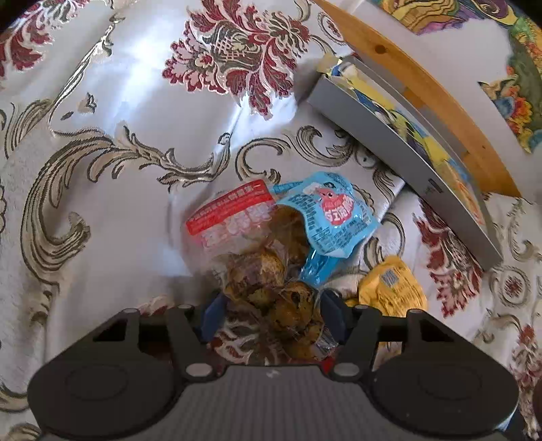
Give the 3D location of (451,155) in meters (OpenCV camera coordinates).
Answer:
(0.364, -0.162, 0.399)

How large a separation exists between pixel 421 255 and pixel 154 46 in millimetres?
309

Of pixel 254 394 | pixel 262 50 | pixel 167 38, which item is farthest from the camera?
pixel 262 50

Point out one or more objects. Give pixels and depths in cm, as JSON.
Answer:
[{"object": "floral tablecloth", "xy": [118, 135], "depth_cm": 13.0}, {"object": "blue sachet", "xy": [330, 217], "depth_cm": 16.3}, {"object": "yellow pouch", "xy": [391, 288], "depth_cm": 18.2}]

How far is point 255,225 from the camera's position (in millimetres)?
159

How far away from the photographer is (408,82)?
35.1 cm

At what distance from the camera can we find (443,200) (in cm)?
23.7

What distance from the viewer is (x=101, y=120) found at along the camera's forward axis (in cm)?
11.3

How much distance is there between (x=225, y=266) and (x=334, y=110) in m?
0.188

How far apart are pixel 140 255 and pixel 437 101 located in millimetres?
515

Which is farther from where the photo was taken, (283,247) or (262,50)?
(262,50)

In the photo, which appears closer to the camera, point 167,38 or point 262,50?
point 167,38

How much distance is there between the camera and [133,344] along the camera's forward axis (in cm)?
6.5

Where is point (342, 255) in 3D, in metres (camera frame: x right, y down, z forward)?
(0.044, 0.013, 0.156)

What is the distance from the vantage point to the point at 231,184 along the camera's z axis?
18.5 cm

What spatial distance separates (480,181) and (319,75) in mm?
430

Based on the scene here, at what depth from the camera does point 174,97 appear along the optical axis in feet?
0.529

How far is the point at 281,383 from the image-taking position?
0.055 metres
